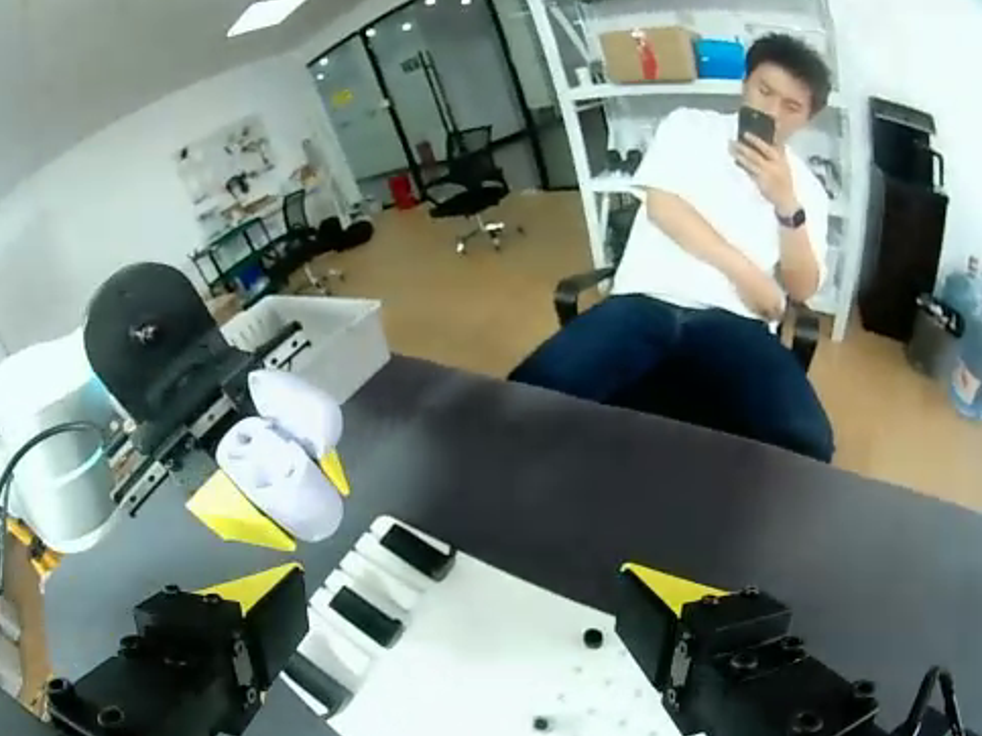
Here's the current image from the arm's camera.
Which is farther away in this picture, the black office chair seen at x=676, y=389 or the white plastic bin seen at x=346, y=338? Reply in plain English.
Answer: My answer is the black office chair.
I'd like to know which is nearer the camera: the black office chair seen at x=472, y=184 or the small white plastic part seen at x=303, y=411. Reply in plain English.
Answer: The small white plastic part is the nearer one.
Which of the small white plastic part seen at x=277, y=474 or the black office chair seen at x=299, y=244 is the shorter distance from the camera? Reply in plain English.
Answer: The closer one is the small white plastic part.
